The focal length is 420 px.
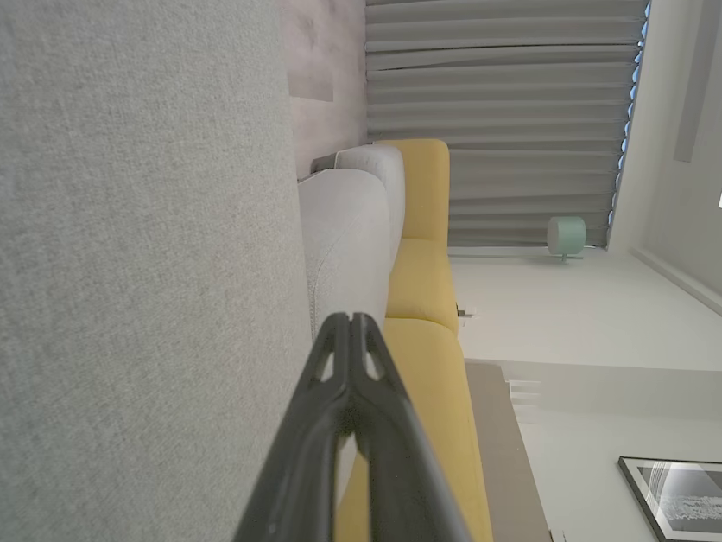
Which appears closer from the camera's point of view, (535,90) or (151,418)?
(151,418)

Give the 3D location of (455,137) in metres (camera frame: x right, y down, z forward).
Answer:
(0.775, -1.093, 3.560)

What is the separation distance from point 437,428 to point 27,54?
1.18m

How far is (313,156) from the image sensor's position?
1855 millimetres

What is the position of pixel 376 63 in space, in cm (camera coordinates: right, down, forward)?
(11.7, -164.4, 343.3)

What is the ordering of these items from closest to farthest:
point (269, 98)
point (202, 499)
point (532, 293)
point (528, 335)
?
point (202, 499)
point (269, 98)
point (528, 335)
point (532, 293)

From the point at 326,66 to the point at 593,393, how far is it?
80.25 inches

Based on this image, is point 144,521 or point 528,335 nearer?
point 144,521

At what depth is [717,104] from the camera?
276.6 cm

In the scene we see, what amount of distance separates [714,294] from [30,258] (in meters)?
3.38

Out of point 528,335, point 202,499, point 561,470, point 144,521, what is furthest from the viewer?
point 528,335

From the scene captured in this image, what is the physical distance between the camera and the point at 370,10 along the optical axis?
330.6 centimetres

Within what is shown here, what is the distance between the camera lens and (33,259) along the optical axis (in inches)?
4.70

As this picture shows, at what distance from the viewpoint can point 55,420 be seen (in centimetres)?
12.5

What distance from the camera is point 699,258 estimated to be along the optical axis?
2838 millimetres

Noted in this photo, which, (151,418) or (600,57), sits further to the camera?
(600,57)

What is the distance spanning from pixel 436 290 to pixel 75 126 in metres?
1.97

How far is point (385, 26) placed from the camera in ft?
10.92

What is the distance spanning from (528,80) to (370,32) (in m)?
1.28

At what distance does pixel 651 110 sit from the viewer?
10.617 ft

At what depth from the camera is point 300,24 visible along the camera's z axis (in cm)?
163.0

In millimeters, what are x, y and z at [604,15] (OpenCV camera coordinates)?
(1762, -1850, 3135)

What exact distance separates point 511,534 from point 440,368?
0.53 metres
